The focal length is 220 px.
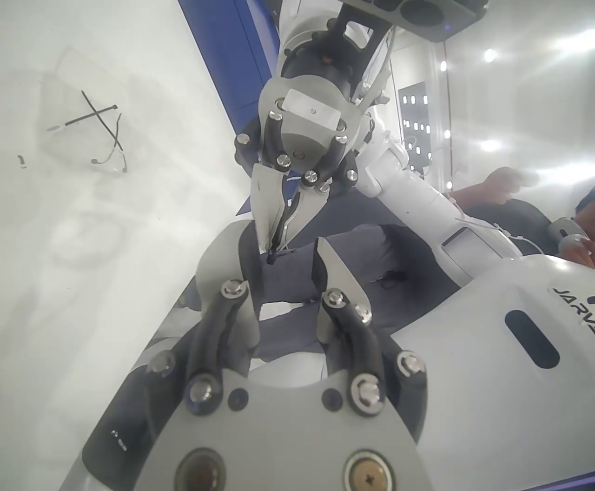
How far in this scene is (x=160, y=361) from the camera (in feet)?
0.220

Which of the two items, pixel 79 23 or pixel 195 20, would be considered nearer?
pixel 79 23

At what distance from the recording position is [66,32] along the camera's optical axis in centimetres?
21.9

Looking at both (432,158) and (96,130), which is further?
(432,158)

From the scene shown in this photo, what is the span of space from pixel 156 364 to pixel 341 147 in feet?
0.488

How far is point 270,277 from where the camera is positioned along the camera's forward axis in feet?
2.612

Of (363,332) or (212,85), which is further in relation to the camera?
(212,85)

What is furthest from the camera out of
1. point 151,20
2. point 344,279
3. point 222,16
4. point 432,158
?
point 432,158

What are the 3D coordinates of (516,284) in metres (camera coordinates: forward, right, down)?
(0.260, 0.283, 0.049)

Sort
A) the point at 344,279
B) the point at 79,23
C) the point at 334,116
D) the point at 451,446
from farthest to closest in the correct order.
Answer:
1. the point at 79,23
2. the point at 451,446
3. the point at 334,116
4. the point at 344,279

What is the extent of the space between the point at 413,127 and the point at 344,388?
6.804m

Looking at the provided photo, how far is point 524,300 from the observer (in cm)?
23.8

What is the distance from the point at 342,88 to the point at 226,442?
213 mm

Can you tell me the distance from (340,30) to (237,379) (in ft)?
0.714

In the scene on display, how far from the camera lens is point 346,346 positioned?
0.070 meters

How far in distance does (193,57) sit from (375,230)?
0.670 m

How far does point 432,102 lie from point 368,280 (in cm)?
621.8

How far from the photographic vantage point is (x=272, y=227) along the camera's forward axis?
133 millimetres

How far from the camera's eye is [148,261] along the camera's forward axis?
0.275 metres

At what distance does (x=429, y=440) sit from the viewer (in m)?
0.228

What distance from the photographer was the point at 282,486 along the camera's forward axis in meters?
0.044

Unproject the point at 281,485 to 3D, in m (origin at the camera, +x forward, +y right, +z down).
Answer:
(0.045, -0.002, 0.052)

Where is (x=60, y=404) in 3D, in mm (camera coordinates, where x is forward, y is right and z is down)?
(160, -185, 128)
